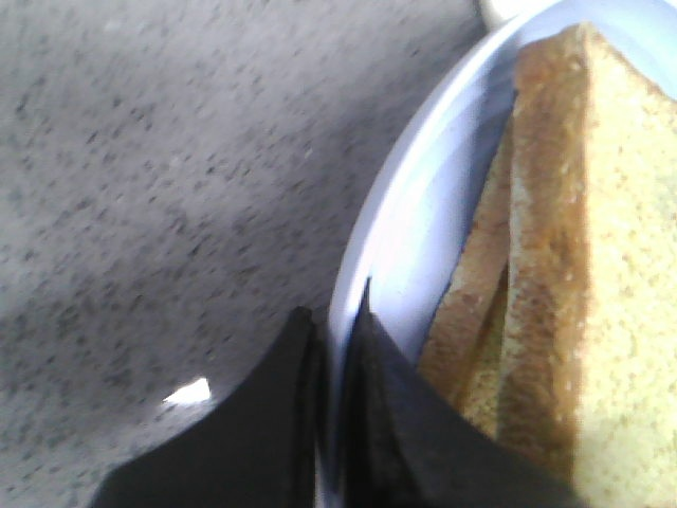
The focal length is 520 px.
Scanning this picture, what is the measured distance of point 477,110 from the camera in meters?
0.154

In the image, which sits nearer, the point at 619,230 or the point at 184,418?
the point at 619,230

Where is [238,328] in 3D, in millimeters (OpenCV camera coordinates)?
(-36, 35, 184)

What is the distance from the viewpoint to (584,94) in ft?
0.434

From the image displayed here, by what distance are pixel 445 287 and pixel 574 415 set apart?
51 millimetres

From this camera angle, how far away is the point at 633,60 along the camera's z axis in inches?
6.89

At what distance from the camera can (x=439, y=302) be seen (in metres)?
0.155

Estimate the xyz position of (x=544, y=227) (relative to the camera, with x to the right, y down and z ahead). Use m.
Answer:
(0.052, -0.001, 0.131)

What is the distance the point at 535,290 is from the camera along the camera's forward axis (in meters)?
0.129

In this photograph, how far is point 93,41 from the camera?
168mm

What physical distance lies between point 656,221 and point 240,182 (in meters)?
0.130

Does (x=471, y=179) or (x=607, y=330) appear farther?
(x=471, y=179)

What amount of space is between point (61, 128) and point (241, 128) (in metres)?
0.057

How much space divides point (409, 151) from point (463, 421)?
6.3 centimetres

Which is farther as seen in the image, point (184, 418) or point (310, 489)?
point (184, 418)

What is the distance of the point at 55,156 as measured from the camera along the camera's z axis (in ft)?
0.533

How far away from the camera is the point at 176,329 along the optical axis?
0.175 metres
